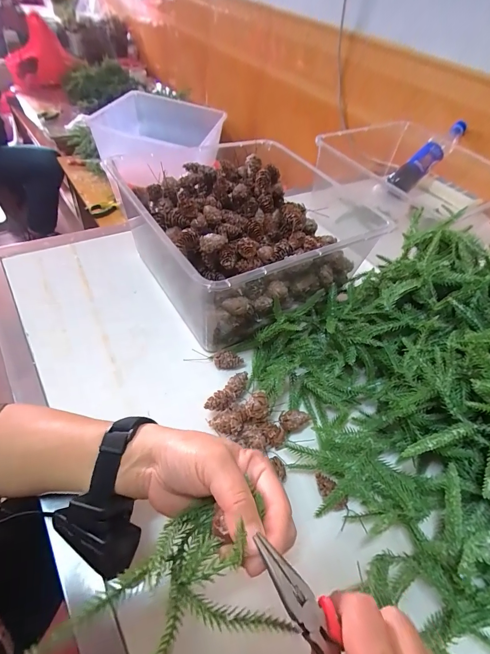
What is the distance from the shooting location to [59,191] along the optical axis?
5.160ft

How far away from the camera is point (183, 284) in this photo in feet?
1.359

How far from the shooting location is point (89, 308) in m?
0.453

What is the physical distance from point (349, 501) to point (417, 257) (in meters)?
0.294

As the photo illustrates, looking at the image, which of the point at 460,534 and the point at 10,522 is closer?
the point at 460,534

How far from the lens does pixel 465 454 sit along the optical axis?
0.311 m

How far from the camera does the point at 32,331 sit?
1.367 feet

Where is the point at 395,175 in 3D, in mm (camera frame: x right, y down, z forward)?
(363, -365, 777)

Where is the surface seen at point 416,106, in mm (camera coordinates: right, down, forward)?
(528, -678, 992)

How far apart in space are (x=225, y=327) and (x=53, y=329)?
228 millimetres

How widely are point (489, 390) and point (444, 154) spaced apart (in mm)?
749

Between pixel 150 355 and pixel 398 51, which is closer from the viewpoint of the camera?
pixel 150 355

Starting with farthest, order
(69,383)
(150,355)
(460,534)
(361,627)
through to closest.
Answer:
(150,355), (69,383), (460,534), (361,627)

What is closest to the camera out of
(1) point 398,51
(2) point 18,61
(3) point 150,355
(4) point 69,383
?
(4) point 69,383

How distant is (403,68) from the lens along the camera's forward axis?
95.0cm

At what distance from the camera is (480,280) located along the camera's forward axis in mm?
360

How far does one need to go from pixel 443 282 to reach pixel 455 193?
637mm

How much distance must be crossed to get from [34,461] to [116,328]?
201mm

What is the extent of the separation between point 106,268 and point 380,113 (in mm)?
1028

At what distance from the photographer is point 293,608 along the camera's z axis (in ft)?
0.538

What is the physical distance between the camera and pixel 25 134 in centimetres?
164.7

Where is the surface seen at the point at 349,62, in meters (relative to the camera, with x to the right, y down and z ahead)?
(0.309, -0.778, 0.949)

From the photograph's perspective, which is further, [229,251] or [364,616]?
[229,251]
